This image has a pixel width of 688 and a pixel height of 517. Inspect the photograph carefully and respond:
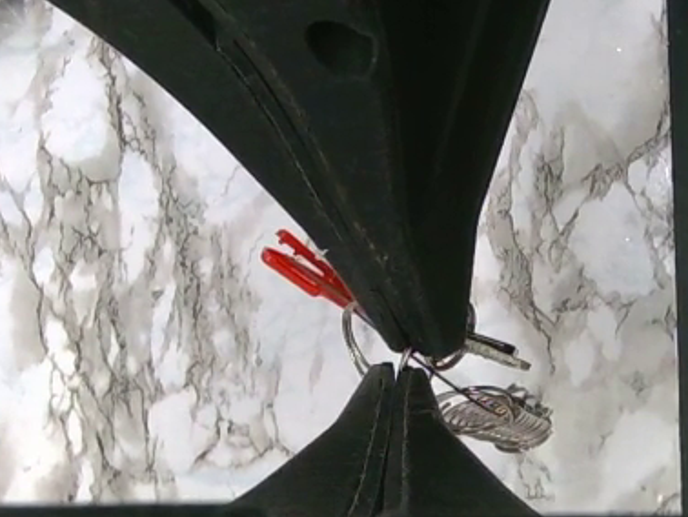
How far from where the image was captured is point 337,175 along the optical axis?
10.9 centimetres

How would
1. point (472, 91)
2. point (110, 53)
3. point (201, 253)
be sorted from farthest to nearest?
point (110, 53) > point (201, 253) > point (472, 91)

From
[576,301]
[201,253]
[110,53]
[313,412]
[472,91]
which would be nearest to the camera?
[472,91]

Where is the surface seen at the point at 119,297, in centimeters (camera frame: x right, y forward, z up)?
(-12.3, 41.0, -2.2)

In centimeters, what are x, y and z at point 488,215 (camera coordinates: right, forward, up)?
(7.5, 36.6, 2.2)

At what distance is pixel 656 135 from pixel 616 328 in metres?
0.102

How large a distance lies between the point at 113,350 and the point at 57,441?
0.190 ft

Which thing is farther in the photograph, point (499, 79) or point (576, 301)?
point (576, 301)

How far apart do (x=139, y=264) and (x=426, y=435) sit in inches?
13.14

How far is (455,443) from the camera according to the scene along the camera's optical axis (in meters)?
0.099

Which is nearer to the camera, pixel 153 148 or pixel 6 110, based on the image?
pixel 153 148

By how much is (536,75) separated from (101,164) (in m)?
0.250

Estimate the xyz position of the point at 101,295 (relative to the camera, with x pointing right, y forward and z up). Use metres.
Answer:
(-0.134, 0.413, -0.021)

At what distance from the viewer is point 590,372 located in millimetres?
339

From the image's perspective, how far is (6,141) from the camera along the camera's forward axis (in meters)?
0.447

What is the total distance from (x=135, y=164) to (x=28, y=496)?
19.1cm

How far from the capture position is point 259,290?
15.34 inches

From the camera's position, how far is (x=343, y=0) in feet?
0.259

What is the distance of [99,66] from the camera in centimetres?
44.1

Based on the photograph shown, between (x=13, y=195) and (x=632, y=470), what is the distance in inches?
14.74

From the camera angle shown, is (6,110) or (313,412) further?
(6,110)

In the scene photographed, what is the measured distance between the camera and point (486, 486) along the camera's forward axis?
83 millimetres

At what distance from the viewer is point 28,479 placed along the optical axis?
0.403 metres
